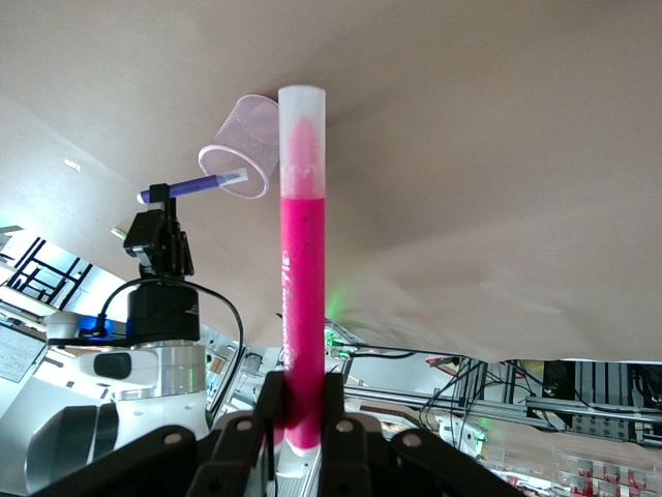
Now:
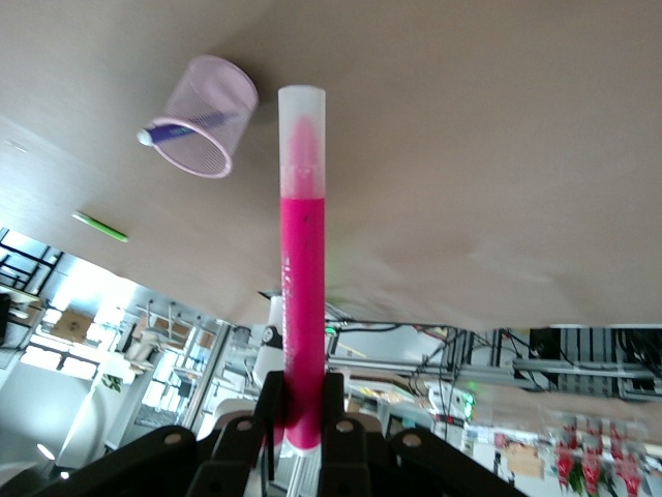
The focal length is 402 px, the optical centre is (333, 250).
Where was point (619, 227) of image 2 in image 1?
[622, 260]
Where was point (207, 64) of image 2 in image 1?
[251, 100]
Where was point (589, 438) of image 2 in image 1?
[605, 486]
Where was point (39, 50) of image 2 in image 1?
[109, 85]
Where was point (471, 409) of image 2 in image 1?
[482, 447]
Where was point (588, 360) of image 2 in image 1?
[603, 402]
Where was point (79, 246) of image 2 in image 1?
[110, 261]
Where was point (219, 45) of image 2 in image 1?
[264, 85]
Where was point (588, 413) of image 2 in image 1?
[604, 459]
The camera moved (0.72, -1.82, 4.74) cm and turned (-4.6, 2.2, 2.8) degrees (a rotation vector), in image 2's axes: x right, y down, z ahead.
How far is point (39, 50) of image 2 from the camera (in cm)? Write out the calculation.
Same point in image 1: (109, 85)
Lens distortion: small
Without the rotation = (109, 85) rotated by (4.6, -2.2, -2.8) degrees = (70, 54)
Shift in x = 70 − 39 = 31 px
Pixels from centre = 70 − 333 = -263 px
Depth = (focal length × move right − pixels from centre × move ahead) ÷ shift = (402 × 0.72 − (-263) × 4.74) ÷ 31 = (289.44 − (-1246.62)) ÷ 31 = 1536.06 ÷ 31 = 49.6 cm
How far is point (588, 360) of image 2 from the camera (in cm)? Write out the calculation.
Same point in image 1: (603, 402)
Lens distortion: small
Without the rotation = (603, 402) rotated by (4.6, -2.2, -2.8) degrees = (581, 351)
Shift in y = 351 − 360 = -9 px, too small to triangulate
Estimated depth ≈ 132.7 cm
